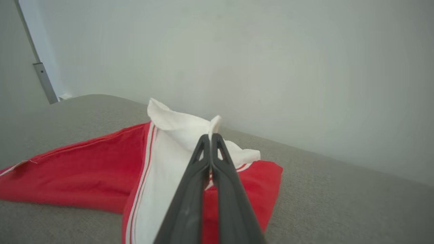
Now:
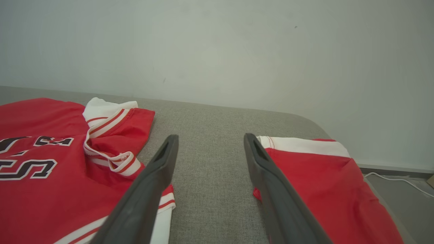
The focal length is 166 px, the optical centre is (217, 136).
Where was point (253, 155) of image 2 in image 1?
on the gripper
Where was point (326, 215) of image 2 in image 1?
out of view
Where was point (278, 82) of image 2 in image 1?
out of view
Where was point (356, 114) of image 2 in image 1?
out of view
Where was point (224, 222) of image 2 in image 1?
out of view
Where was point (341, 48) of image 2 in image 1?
out of view
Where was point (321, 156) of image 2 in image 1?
out of view
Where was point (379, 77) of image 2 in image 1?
out of view
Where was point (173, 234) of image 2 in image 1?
out of view
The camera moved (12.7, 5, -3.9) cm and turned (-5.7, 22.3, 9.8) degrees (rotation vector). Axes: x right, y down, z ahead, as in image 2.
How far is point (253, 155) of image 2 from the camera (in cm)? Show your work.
Same point in image 1: it moves with the camera, so can't triangulate
Estimated depth ≈ 9.3 cm
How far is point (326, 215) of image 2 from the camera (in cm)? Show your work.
Same point in image 1: out of view, so can't triangulate
Estimated depth ≈ 17.3 cm
